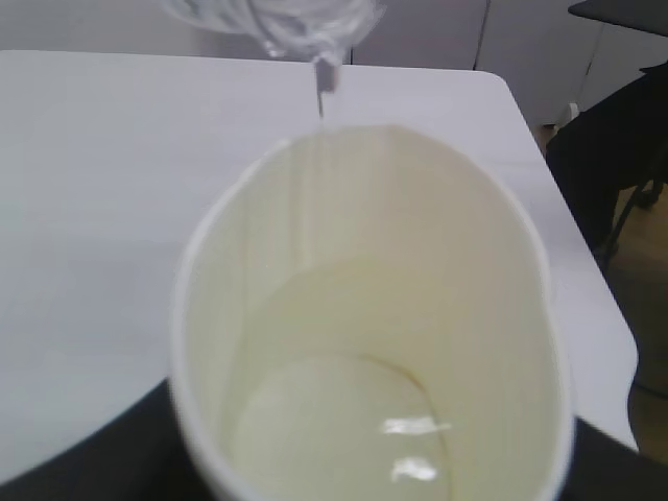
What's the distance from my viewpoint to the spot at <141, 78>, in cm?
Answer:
It's 54.5 cm away.
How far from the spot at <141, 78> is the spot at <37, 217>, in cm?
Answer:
It comes to 23.6 cm.
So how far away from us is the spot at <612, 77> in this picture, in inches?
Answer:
Its depth is about 67.1 in.
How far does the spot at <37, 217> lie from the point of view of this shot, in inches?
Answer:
14.3 in from the camera.
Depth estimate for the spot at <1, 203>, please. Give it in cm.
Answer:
Maybe 37.5 cm.
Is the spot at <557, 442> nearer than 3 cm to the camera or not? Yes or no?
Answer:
no
